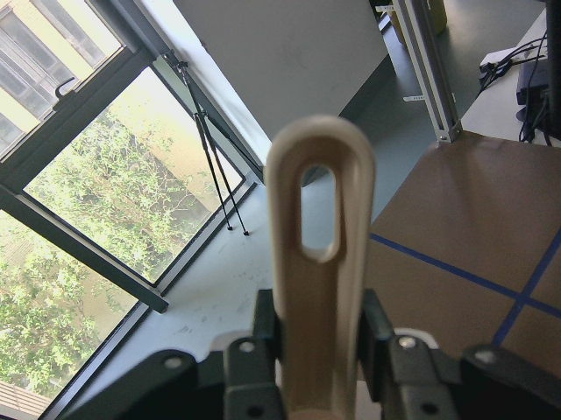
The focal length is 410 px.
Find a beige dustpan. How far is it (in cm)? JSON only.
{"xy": [318, 284], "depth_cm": 13.4}
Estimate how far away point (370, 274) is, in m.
0.600
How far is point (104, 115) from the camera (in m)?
1.678
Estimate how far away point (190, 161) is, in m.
1.986
